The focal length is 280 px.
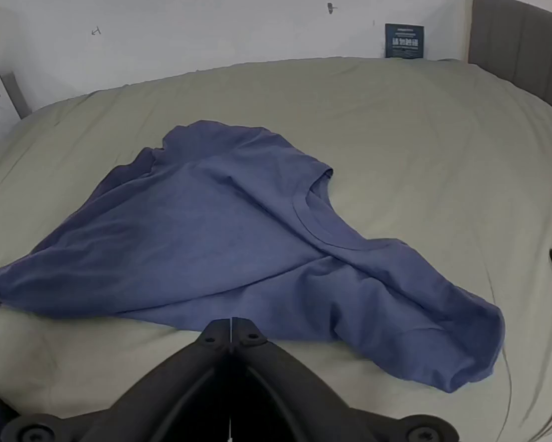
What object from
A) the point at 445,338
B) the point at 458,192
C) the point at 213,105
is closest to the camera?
the point at 445,338

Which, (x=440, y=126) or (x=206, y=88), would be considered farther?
(x=206, y=88)

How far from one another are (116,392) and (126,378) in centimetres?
1.9

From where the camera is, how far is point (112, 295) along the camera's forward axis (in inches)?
11.59

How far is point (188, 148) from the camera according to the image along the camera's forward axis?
1.552 feet

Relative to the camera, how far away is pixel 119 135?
612 millimetres

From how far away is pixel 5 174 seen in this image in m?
0.55

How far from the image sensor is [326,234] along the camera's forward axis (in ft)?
1.11

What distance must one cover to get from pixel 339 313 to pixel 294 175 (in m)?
0.21

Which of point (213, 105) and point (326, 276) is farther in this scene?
point (213, 105)

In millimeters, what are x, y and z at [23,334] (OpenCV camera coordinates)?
(-338, 169, 262)

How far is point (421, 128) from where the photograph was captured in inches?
20.29

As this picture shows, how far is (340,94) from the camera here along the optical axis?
653 mm

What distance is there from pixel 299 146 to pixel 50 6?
51.96 inches

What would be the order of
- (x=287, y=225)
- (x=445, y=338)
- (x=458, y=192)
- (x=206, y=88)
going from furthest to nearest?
(x=206, y=88) > (x=458, y=192) > (x=287, y=225) > (x=445, y=338)

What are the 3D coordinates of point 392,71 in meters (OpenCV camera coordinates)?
(0.382, -0.455, 0.769)

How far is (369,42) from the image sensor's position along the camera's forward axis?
95.5 cm

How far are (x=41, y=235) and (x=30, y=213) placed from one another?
10.0cm

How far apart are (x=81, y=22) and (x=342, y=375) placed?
4.782 ft

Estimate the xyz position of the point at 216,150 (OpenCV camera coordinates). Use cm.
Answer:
(-10.1, -12.0, 46.4)

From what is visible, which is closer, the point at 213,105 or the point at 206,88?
the point at 213,105

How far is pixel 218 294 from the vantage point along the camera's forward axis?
0.30 metres

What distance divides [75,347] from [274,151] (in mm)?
399
